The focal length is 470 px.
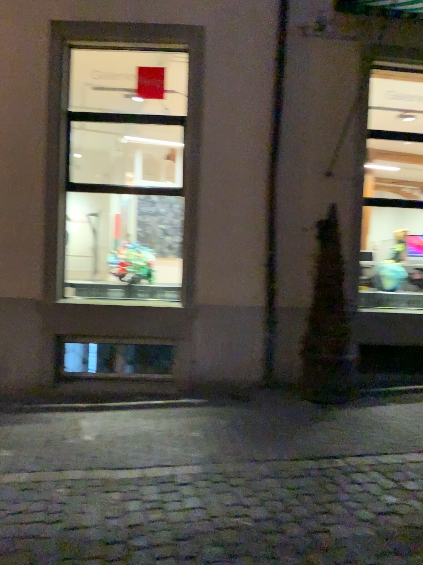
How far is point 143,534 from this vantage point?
8.67ft

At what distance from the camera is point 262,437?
4.19 metres

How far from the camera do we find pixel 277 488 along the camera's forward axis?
10.6ft

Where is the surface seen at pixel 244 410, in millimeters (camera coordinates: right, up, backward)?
(352, -1393, -4867)

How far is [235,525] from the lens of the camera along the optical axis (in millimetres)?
2729

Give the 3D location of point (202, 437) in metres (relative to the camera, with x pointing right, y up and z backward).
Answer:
(-0.07, -1.45, -4.22)

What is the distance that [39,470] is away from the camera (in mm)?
3584

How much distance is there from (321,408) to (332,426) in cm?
48

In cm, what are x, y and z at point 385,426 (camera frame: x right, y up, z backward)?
(162, -139, -434)

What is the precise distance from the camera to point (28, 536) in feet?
8.71

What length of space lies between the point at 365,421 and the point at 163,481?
2139 mm

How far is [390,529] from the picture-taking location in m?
2.66

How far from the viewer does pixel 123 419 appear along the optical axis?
4.71m

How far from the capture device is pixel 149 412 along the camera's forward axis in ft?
16.0
